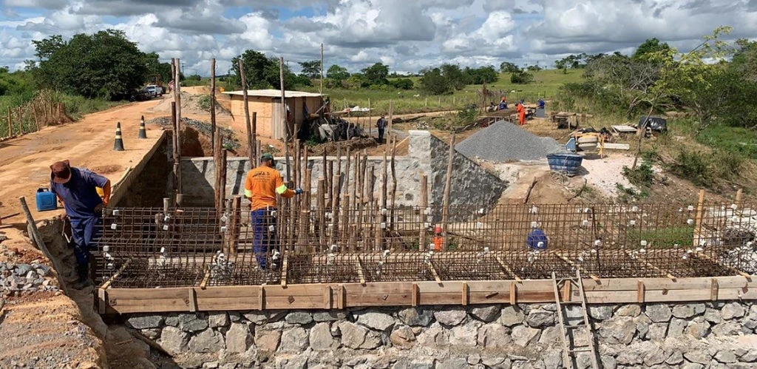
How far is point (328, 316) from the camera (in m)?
6.273
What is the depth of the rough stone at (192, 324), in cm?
612.1
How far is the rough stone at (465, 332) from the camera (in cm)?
647.3
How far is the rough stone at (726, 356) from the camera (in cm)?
666.0
